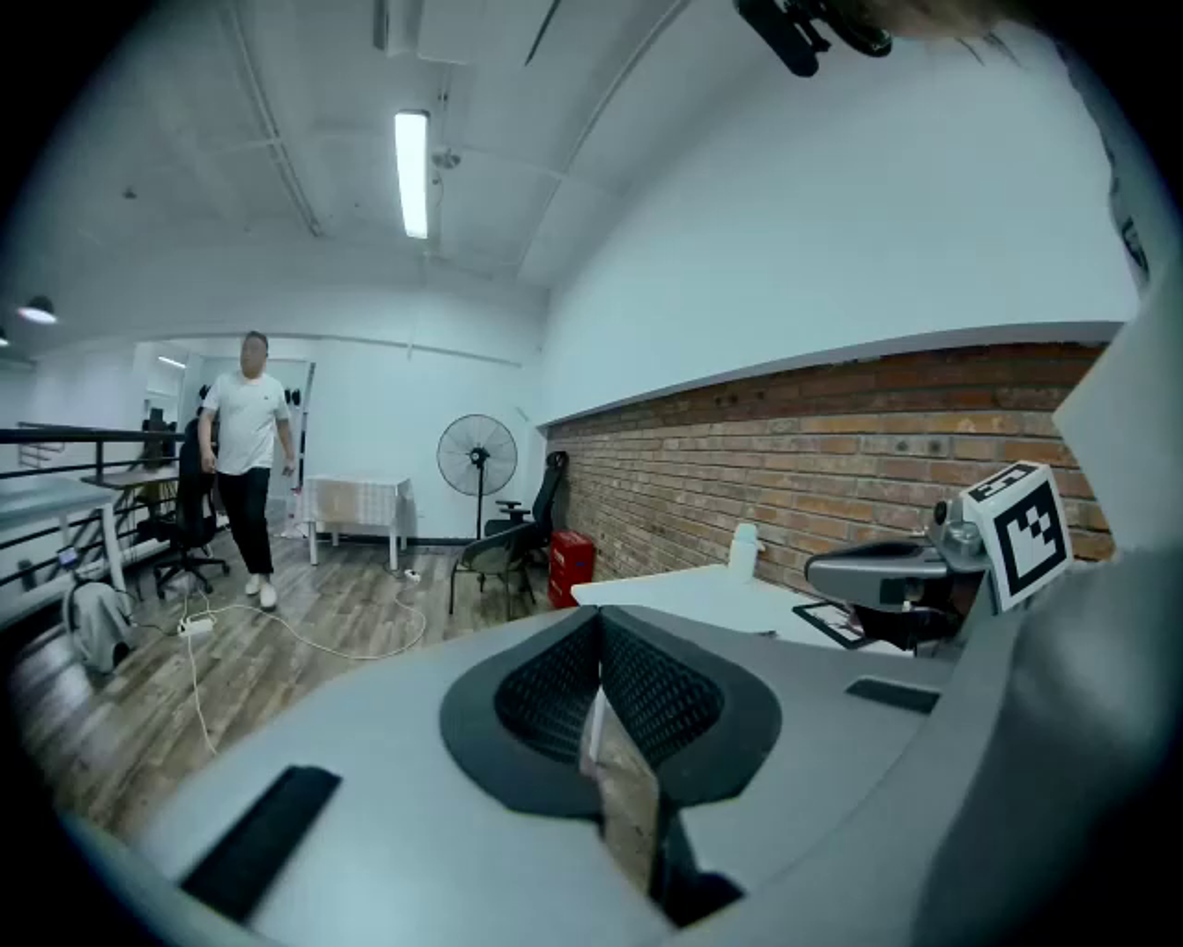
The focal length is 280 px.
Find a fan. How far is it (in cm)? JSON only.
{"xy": [477, 452], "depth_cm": 252.1}
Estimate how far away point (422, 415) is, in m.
2.55
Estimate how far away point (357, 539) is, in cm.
230.6
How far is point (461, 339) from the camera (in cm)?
266.4
